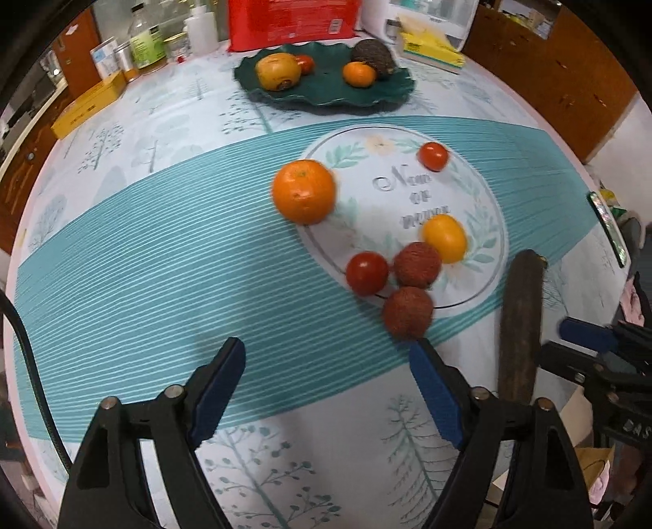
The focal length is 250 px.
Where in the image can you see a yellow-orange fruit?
[443, 238]

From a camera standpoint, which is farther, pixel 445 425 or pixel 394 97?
pixel 394 97

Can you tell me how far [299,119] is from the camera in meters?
0.23

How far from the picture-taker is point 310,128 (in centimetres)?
22.1

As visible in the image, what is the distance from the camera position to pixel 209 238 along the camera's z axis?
0.17 m

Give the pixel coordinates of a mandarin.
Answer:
(303, 191)

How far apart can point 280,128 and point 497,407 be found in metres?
0.27

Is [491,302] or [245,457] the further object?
[491,302]

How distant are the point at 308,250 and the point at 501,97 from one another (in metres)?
0.58

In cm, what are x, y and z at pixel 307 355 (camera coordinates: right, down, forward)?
(-1.1, 4.8, 14.6)

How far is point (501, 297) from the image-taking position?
0.17m

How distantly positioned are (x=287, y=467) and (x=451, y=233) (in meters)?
0.18

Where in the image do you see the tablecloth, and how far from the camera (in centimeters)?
(122, 285), 15.0 centimeters

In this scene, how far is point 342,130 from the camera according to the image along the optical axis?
22.2 centimetres

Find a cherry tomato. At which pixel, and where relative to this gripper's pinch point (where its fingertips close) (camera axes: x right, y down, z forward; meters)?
[366,272], offset (0.025, -0.037, 0.013)

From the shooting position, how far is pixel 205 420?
0.07 meters

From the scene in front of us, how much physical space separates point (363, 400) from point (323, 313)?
0.06 metres

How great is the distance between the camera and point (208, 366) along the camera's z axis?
8.6cm

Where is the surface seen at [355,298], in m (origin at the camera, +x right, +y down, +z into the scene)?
(0.020, 0.015, 0.161)

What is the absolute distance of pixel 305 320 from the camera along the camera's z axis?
0.503ft

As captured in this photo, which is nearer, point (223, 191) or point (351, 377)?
point (351, 377)
